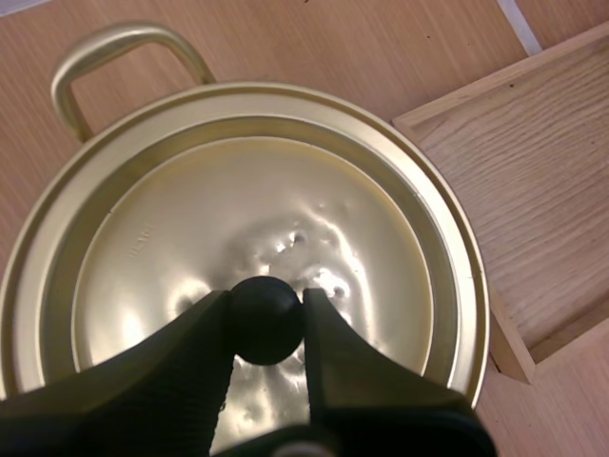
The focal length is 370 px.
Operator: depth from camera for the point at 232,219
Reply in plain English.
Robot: The picture puts the point at 232,219 at a depth of 14 cm.
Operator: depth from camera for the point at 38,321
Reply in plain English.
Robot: The picture puts the point at 38,321 at a depth of 12 cm.
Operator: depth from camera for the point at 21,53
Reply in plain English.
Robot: The picture puts the point at 21,53 at a depth of 20 cm.
